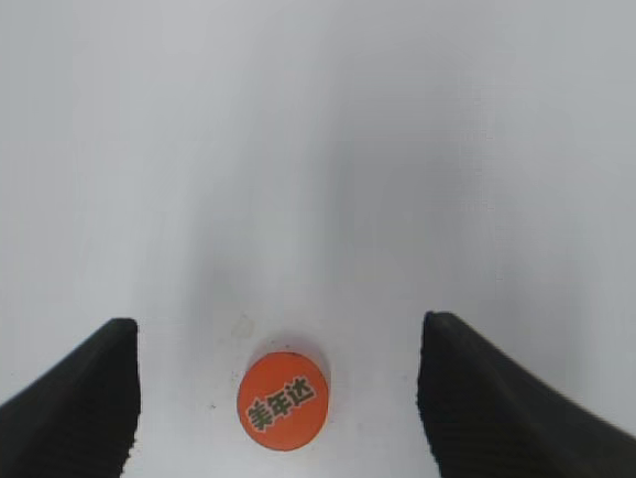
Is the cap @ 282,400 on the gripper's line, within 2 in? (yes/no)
yes
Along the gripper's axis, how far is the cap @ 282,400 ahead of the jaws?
0.026 m
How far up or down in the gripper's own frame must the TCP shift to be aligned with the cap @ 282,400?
down 0.035 m
